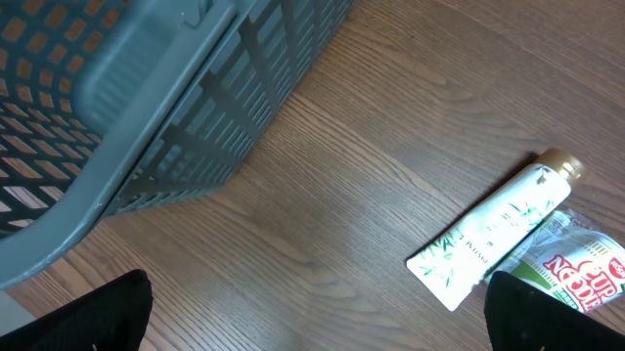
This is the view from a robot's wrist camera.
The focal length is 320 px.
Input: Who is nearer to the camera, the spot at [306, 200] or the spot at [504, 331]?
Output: The nearer one is the spot at [504, 331].
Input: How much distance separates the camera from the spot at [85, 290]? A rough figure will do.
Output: Roughly 40 centimeters.
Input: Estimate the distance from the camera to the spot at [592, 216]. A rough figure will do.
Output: Estimated at 37 centimeters.
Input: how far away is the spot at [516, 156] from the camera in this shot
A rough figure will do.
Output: Roughly 39 centimeters from the viewpoint.
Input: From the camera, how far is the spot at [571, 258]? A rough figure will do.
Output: Estimated at 30 centimeters.
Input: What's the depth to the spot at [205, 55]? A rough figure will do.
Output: Depth: 14 centimeters.
